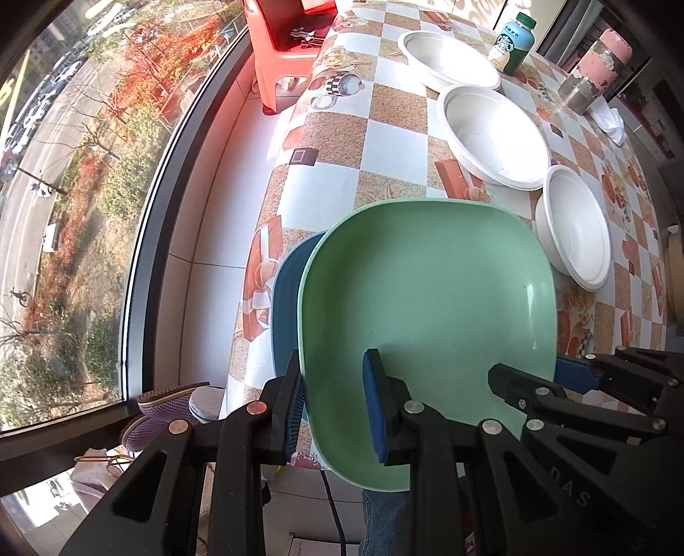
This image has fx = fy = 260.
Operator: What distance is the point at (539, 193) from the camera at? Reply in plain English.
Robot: From the lens, the point at (539, 193) is about 19.9 cm away.
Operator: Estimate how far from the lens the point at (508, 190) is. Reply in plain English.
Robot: Looking through the camera, the point at (508, 190) is about 20.0 cm away.
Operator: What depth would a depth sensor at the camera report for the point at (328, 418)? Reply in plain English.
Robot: Along the camera's viewing axis, the point at (328, 418) is 11.7 cm out.
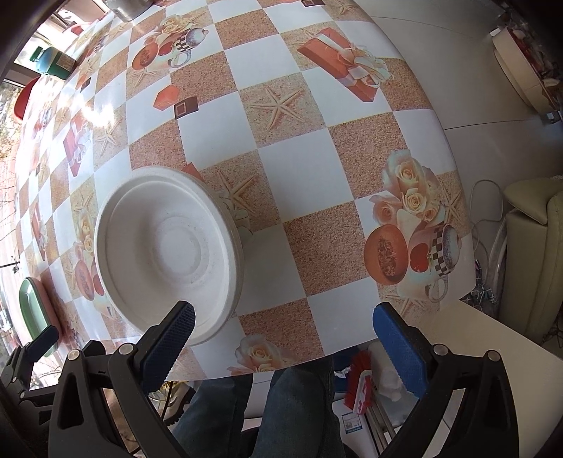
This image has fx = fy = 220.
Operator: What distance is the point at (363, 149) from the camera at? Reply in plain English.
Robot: From the lens, the point at (363, 149) is about 25.4 cm away.
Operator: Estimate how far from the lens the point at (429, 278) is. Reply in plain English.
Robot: Looking through the camera, the point at (429, 278) is about 26.3 cm away.
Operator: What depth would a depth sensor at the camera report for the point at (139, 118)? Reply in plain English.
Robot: Along the camera's viewing axis, the point at (139, 118) is 25.6 cm out.
